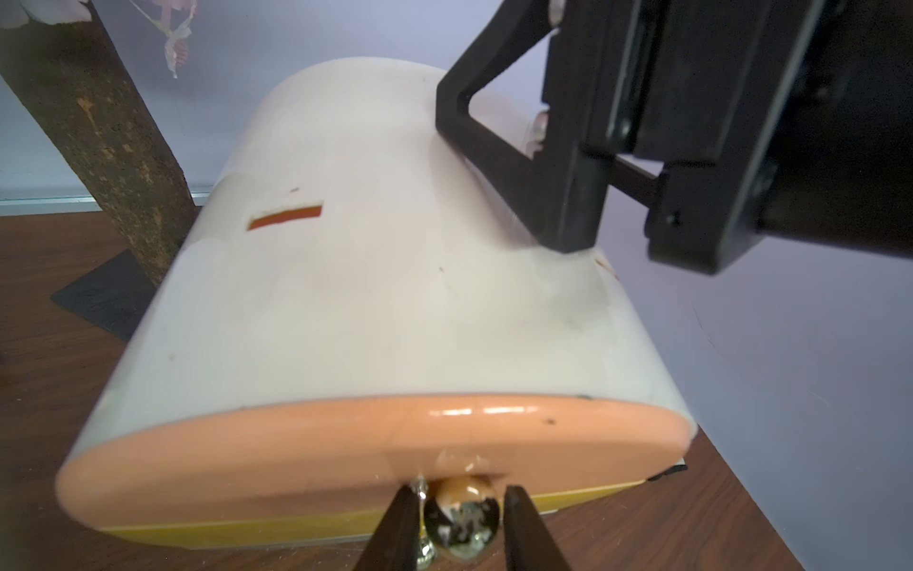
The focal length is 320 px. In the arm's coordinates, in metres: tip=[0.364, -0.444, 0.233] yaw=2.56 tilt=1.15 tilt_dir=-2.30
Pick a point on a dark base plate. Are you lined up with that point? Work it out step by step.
Dark base plate: pixel (109, 296)
Going straight down, the gripper lands at: (457, 490)
Error right in the picture ≈ -0.264 m
Error up in the picture ≈ 0.169 m
Picture right, in the arm's axes = (cos(yaw), sin(yaw)) = (cos(2.56), sin(2.56)) = (-0.836, 0.549)
Picture up, in the arm's axes = (-sin(yaw), cos(yaw)) = (-0.549, -0.836)
Move = error right × picture right + error up × picture up = -0.264 × (-0.836, 0.549) + 0.169 × (-0.549, -0.836) = (0.128, -0.286) m
Goal = tip + move = (0.364, -0.444) + (0.128, -0.286) = (0.492, -0.730) m
Length of the move = √(0.128² + (-0.286)²) = 0.313 m
Lined up (within 0.02 m)? 0.313 ≥ 0.02, so no
